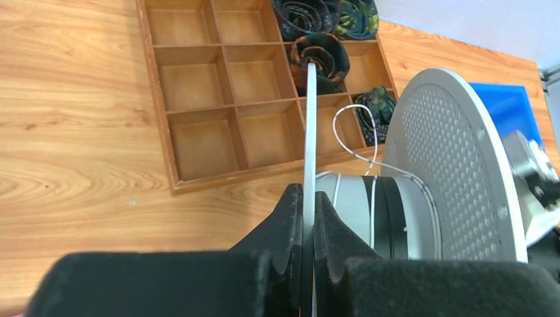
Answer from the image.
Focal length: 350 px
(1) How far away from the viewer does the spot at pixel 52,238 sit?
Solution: about 38.6 cm
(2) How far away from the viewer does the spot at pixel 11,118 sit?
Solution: about 40.3 cm
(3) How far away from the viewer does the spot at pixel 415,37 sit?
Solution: about 65.2 cm
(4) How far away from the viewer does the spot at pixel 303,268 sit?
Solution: about 8.2 cm
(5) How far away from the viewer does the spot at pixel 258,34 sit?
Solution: about 53.1 cm
